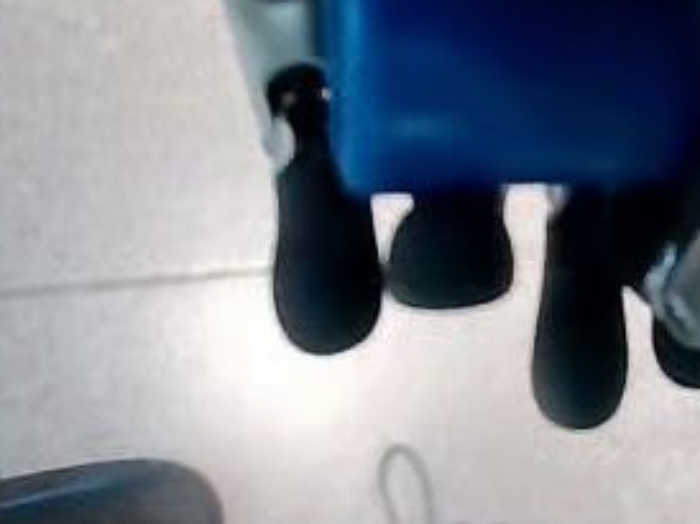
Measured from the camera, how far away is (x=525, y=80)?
0.087 meters

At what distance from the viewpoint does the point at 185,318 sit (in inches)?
19.68

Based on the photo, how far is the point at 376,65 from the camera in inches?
3.49

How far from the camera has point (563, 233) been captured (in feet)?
0.442

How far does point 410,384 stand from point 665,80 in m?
0.405

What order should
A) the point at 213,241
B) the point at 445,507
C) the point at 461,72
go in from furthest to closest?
the point at 213,241 → the point at 445,507 → the point at 461,72

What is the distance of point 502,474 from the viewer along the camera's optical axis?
45.3 centimetres

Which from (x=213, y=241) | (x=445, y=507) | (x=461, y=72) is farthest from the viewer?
(x=213, y=241)

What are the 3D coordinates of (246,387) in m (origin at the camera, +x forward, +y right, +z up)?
(0.483, -0.058, -0.072)

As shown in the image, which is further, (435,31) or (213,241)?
(213,241)

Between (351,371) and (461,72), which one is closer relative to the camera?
(461,72)

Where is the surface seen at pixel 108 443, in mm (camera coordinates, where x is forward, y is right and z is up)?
(473, -128, -101)

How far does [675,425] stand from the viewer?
46.3 centimetres

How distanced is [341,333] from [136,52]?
18.41 inches

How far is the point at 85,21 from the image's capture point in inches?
22.41

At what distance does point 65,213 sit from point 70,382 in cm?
9.8

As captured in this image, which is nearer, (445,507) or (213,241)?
(445,507)

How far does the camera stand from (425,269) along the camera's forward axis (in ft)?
0.448

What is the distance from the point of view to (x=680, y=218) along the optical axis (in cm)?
9.6

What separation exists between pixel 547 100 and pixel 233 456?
409 millimetres

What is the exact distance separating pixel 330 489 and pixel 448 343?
0.112 metres

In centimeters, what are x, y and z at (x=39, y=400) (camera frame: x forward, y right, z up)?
(48.2, -16.2, -7.8)

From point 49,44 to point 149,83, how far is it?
0.057m
